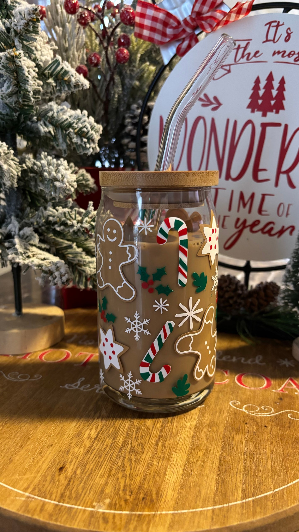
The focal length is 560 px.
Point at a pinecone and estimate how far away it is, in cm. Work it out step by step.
Location: (133, 133)
Edges: (133, 165), (139, 100)
Size in pixels = √((139 − 133)² + (165 − 100)²) = 65 px
Real size ≈ 5.8 cm
Distance = focal length × real size / size in pixels = 560 × 5.8 / 65 = 50.0 cm
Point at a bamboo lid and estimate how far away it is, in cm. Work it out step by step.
Location: (159, 180)
Edges: (99, 180), (217, 179)
Size in pixels = √((217 − 99)² + (180 − 179)²) = 118 px
Real size ≈ 6.7 cm
Distance = focal length × real size / size in pixels = 560 × 6.7 / 118 = 31.8 cm
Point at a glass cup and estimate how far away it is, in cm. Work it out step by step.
Location: (157, 288)
Edges: (157, 173), (157, 411)
Size in pixels = 411 − 173 = 238 px
Real size ≈ 14.3 cm
Distance = focal length × real size / size in pixels = 560 × 14.3 / 238 = 33.6 cm
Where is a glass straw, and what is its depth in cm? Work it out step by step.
Location: (190, 100)
Edges: (155, 169), (226, 34)
Size in pixels = √((226 − 155)² + (169 − 34)²) = 153 px
Real size ≈ 9.6 cm
Distance = focal length × real size / size in pixels = 560 × 9.6 / 153 = 35.1 cm
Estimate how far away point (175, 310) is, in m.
0.336
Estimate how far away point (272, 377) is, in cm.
40.1
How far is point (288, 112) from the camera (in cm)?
43.9
